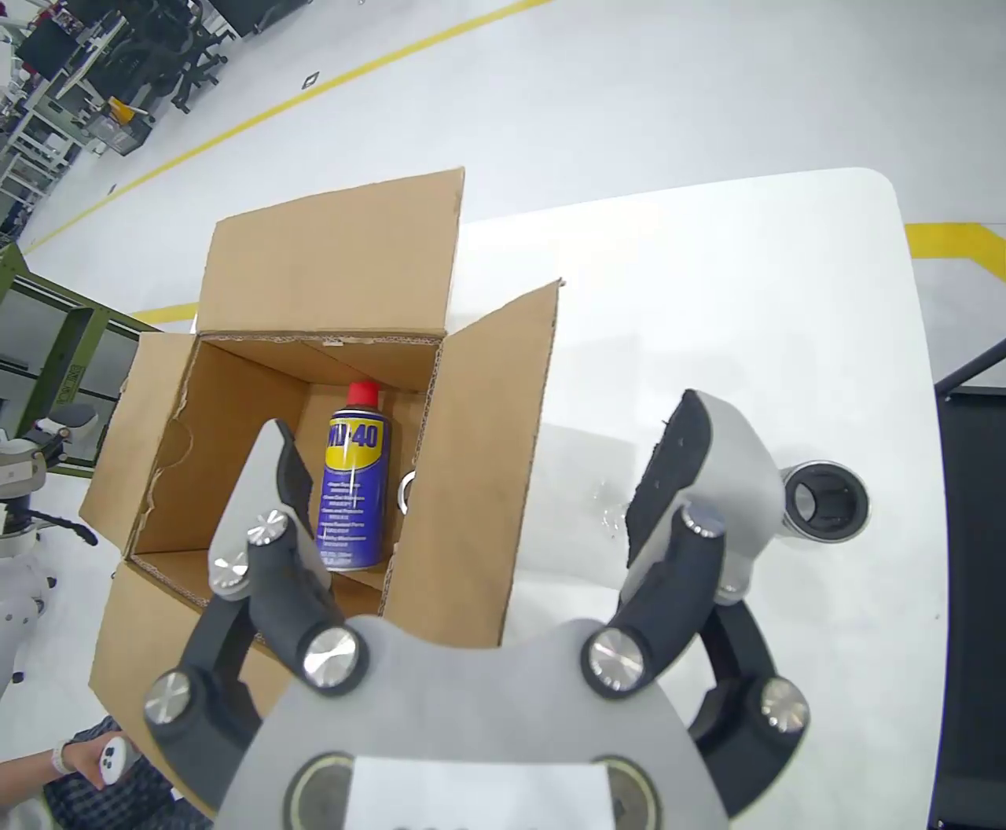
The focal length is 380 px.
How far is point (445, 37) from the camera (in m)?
1.846
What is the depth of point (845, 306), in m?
0.302
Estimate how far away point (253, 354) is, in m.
0.398
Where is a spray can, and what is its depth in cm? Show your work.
Pixel: (354, 482)
Edge pixels: (324, 474), (386, 479)
Apparent size = √((386 - 324)² + (479 - 474)²) = 62 px
Real size ≈ 6.2 cm
Depth = focal length × real size / apparent size = 380 × 6.2 / 62 = 38.0 cm
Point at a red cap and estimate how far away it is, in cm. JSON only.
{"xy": [365, 390], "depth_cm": 43.0}
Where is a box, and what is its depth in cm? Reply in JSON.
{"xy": [323, 292], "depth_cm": 30.4}
